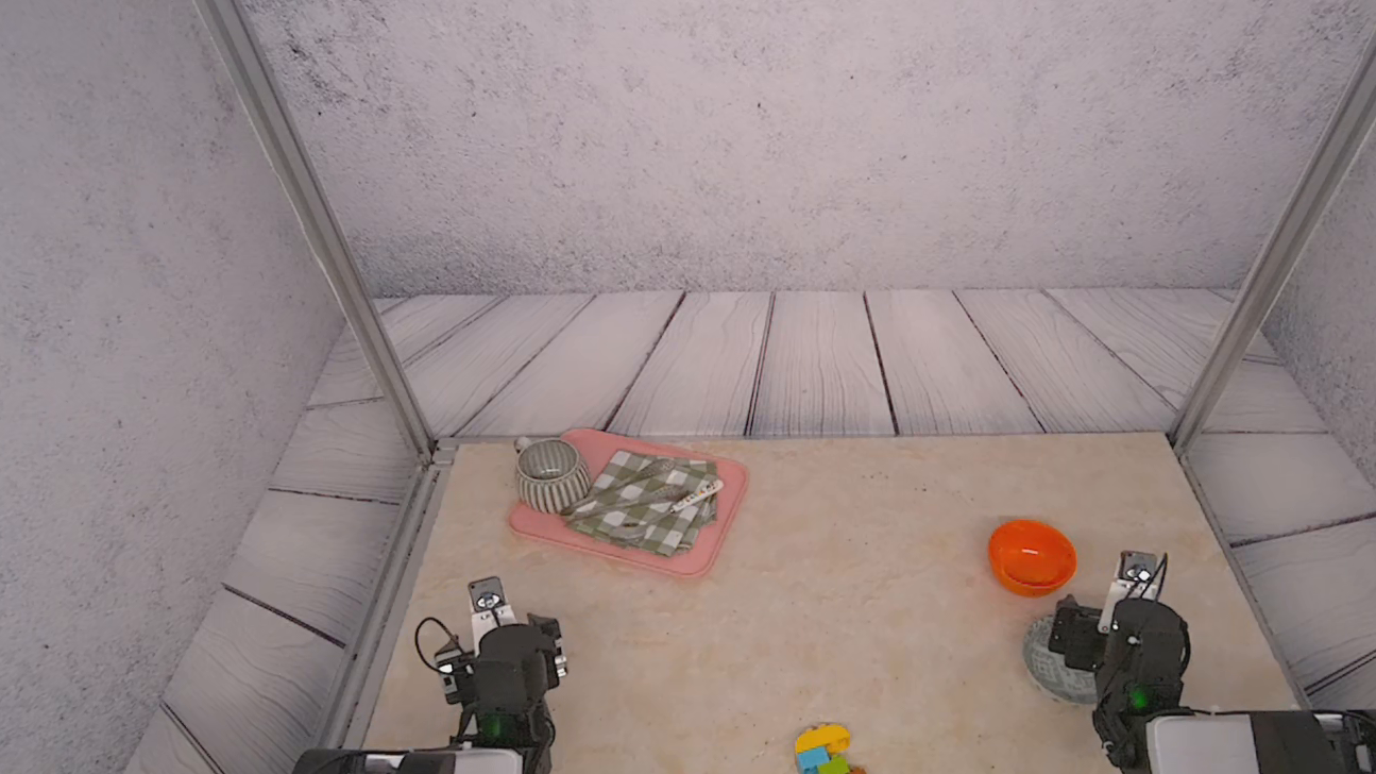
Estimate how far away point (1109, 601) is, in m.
1.04
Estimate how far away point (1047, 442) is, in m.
1.25
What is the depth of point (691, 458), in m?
1.20
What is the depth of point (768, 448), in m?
1.24
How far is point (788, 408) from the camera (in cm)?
123.1
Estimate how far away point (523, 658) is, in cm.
72.5
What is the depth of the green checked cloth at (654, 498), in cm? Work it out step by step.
Edges: (595, 480), (713, 517)
Actual span ≈ 17.8 cm
Span in the image = √((713 − 595)² + (517 − 480)²) = 124 px
Focal length ≈ 800 px
Distance = focal length × actual span / span in the image = 800 × 17.8 / 124 = 114.8 cm
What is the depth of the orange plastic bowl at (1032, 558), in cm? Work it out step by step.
Edges: (1032, 519), (1032, 598)
Actual span ≈ 10.7 cm
Span in the image = 598 − 519 = 79 px
Distance = focal length × actual span / span in the image = 800 × 10.7 / 79 = 108.4 cm
